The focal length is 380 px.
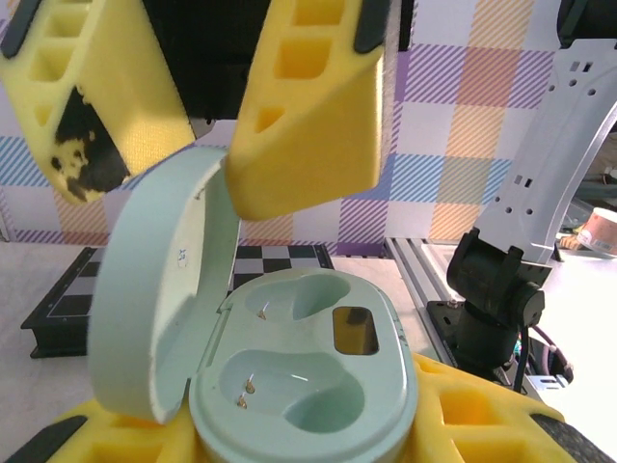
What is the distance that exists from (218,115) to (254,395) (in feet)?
0.388

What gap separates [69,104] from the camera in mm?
82

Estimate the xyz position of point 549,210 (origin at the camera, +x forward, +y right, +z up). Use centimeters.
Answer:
(33.7, 22.1, 2.0)

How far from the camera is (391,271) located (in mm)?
615

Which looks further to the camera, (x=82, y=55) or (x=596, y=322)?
(x=596, y=322)

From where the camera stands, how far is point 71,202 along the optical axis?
0.086 m

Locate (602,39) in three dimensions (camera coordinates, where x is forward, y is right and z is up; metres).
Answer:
(0.311, 0.248, 0.160)

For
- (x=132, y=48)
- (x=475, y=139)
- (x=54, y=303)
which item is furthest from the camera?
(x=475, y=139)

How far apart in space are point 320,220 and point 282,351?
2.127 feet

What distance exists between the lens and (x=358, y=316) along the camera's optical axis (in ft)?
0.253

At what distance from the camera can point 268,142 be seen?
0.067 m

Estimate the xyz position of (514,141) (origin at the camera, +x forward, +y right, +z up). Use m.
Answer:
(0.657, 0.370, 0.160)

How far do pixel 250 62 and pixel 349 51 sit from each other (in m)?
0.076

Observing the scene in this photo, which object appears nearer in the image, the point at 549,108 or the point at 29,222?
the point at 549,108

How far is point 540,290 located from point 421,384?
0.351 m

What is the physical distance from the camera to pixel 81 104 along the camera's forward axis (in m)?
0.085

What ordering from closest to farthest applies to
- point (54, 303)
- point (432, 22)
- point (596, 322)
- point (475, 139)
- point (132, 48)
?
point (132, 48), point (54, 303), point (596, 322), point (432, 22), point (475, 139)

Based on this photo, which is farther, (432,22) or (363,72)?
(432,22)

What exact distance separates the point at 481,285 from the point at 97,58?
37.3 cm

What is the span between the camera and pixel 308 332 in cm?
7.5

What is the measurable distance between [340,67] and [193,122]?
8.5 cm

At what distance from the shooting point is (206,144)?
651 millimetres

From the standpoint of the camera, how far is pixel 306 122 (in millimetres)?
67
